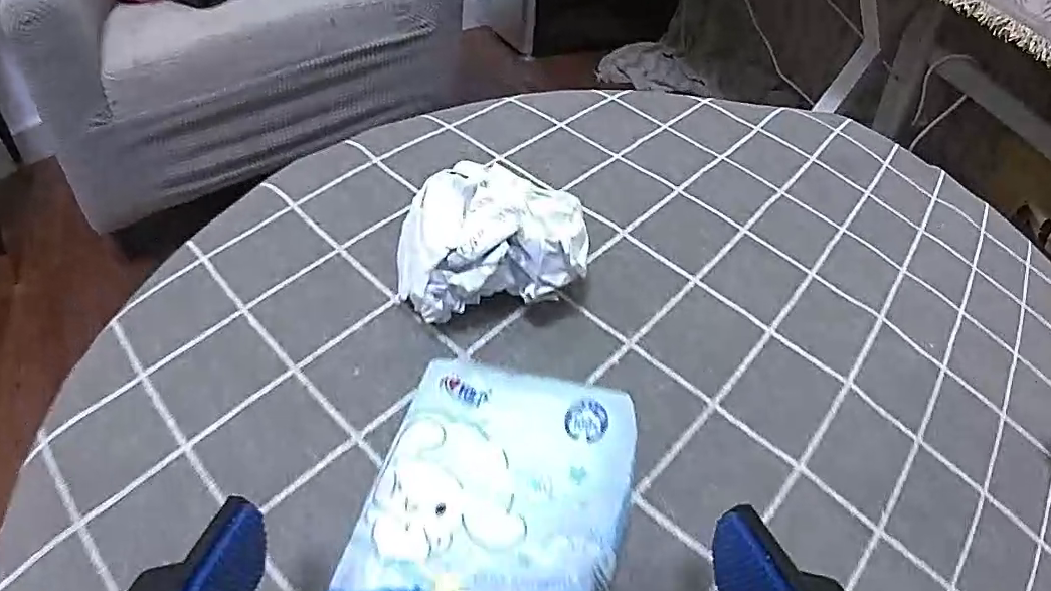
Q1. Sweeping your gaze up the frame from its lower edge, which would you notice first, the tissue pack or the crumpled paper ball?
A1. the tissue pack

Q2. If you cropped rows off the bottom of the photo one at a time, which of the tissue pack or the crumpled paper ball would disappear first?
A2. the tissue pack

